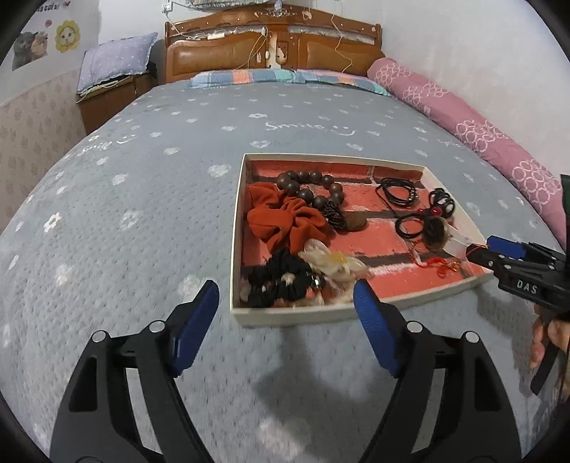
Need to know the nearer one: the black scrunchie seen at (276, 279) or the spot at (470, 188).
the black scrunchie seen at (276, 279)
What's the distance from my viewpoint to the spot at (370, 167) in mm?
343 millimetres
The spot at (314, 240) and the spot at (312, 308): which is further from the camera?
the spot at (314, 240)
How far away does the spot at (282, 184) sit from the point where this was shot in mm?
263 millimetres
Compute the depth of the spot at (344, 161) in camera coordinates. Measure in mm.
334 millimetres
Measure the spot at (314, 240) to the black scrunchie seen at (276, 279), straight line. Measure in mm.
60 millimetres
